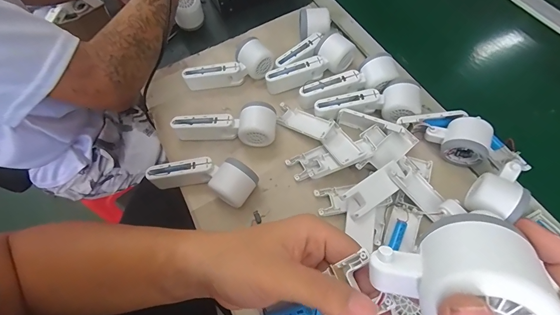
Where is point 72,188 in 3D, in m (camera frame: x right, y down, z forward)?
(-0.470, 0.071, 0.658)

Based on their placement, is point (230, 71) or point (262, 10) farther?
point (262, 10)

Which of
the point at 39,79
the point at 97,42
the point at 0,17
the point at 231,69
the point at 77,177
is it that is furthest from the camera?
the point at 77,177

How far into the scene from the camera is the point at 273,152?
0.49 metres

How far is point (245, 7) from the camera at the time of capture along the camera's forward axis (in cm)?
65.1

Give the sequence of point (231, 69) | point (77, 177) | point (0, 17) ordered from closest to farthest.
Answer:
point (0, 17)
point (231, 69)
point (77, 177)

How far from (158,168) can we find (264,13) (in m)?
0.45

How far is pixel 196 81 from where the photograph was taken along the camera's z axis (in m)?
0.53

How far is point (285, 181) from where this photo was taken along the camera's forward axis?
459mm

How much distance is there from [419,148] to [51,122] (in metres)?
0.65

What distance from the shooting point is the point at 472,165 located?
0.45 metres

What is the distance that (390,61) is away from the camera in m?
0.51

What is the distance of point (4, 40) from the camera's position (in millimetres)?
348

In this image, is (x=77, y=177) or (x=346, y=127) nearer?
(x=346, y=127)

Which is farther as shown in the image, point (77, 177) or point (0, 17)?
point (77, 177)

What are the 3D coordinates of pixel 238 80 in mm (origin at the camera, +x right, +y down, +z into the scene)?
(-76, -141, 545)

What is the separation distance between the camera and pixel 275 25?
630 millimetres

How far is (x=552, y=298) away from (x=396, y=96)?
0.38 m

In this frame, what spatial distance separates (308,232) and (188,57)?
49.8 centimetres

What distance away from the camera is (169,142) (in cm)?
50.6

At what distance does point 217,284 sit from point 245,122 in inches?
11.45

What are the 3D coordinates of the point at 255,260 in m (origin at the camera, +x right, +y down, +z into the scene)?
(-0.016, 0.068, 0.194)

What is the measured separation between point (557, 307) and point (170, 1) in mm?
550
